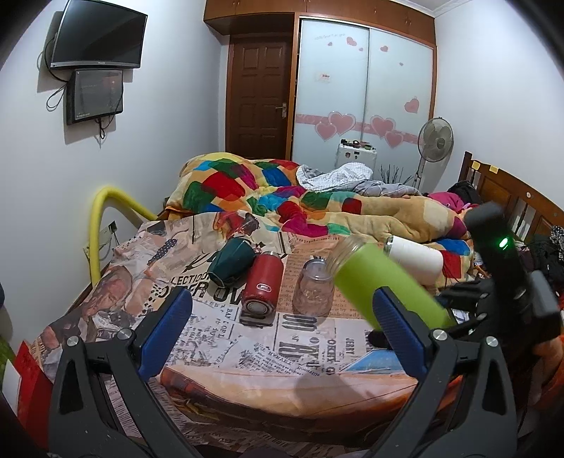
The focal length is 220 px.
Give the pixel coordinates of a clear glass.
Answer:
(314, 289)

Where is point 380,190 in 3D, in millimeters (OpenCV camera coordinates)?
(429, -164, 875)

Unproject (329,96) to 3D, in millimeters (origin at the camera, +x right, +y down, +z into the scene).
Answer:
(472, -1308, 1839)

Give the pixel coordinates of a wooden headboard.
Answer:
(511,197)

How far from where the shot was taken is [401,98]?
1.700m

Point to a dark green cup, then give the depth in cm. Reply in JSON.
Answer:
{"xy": [231, 262], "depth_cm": 38.6}

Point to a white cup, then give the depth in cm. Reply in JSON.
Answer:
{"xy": [416, 259], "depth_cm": 37.8}

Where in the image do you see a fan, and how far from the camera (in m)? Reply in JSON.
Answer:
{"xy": [435, 139], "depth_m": 1.397}

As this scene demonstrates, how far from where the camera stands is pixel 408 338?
0.069 meters

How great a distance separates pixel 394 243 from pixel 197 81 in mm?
2419

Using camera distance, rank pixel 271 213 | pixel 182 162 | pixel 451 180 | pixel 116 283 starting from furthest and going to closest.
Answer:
pixel 182 162
pixel 451 180
pixel 271 213
pixel 116 283

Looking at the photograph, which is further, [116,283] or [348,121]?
[348,121]

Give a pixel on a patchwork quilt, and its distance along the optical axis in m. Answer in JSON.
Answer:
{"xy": [268, 190], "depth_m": 1.013}

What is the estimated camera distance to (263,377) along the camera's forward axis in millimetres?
255

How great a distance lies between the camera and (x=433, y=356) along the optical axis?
0.055 metres

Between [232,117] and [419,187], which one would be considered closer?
[419,187]

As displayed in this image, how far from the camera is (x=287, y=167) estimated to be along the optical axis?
1181 mm

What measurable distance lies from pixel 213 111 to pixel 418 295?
2899 mm

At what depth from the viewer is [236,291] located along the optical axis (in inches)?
15.62

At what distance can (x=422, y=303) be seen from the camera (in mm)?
154

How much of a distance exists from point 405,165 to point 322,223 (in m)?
1.838

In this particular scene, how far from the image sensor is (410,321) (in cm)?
7.5

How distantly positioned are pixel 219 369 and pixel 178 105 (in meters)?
2.094
